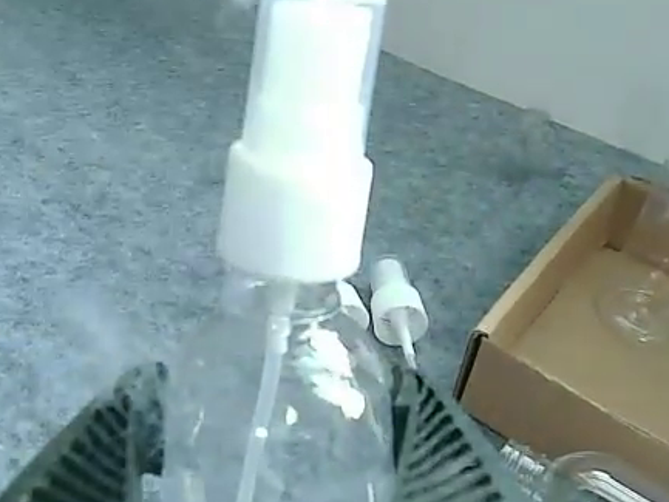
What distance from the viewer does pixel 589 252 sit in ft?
1.143

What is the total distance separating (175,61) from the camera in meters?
0.501

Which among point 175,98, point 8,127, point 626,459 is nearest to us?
point 626,459

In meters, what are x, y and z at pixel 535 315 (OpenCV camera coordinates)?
(0.089, 0.029, 0.314)

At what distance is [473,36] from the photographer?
1.620ft

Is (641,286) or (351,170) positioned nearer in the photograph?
(351,170)

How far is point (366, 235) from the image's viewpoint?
36.0 cm

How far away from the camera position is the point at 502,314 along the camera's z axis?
26.0 centimetres

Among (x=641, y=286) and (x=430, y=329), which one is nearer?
(x=430, y=329)

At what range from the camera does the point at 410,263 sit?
0.346 meters

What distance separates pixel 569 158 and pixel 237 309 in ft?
1.231

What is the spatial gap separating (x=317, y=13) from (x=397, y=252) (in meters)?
0.267

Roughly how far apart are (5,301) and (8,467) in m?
0.086

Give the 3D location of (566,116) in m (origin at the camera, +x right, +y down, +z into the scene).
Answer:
(0.154, -0.089, 0.474)

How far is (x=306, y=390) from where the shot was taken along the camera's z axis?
0.351 feet

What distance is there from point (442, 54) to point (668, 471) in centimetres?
36.1

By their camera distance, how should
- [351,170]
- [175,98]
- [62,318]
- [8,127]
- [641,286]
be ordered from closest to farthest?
[351,170] < [62,318] < [641,286] < [8,127] < [175,98]

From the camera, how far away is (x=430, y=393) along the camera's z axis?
0.379ft

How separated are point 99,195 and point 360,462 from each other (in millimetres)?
292

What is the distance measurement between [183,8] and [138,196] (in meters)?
0.275

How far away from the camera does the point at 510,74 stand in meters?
0.487

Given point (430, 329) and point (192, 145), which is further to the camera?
point (192, 145)

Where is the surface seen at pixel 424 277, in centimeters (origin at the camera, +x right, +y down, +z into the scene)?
(4.3, 1.3, 33.8)
